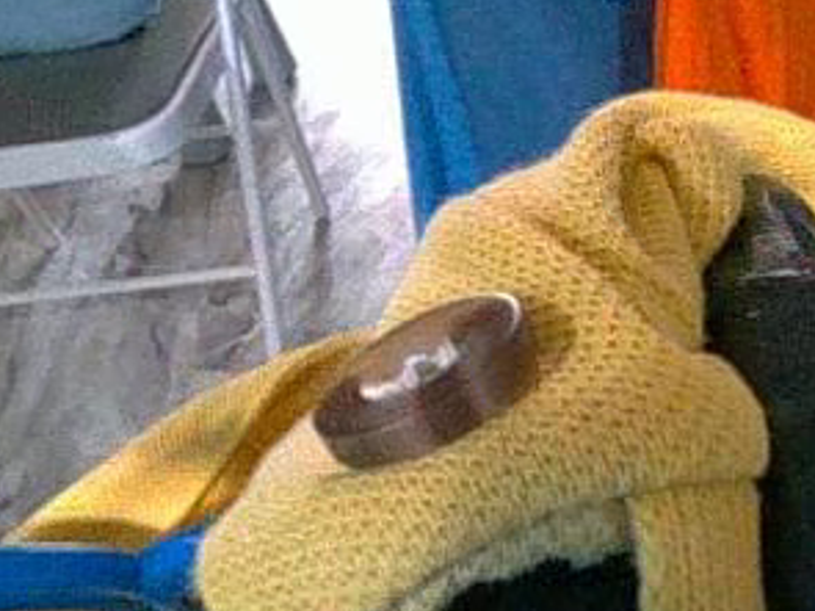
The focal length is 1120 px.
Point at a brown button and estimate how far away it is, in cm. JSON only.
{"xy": [457, 366], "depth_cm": 6.1}
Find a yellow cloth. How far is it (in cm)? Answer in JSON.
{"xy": [634, 449], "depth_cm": 5.9}
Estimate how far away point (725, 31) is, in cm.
90.1
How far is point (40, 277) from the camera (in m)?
1.39
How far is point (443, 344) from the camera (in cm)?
6.3
